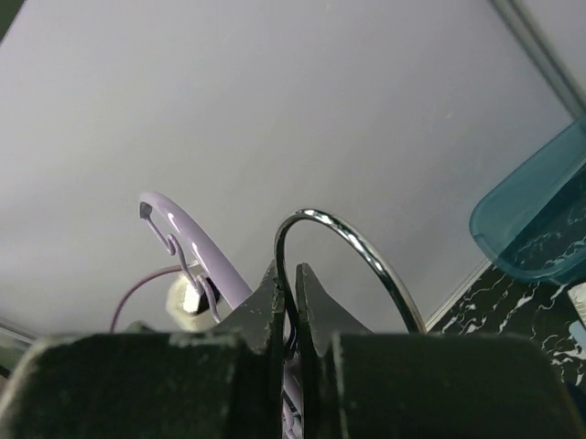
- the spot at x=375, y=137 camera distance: 68.3 cm
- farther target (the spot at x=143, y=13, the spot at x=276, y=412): the spot at x=143, y=13
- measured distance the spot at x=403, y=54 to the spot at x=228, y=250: 48.8 cm
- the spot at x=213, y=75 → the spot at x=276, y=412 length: 61.9 cm
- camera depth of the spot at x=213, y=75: 59.8 cm
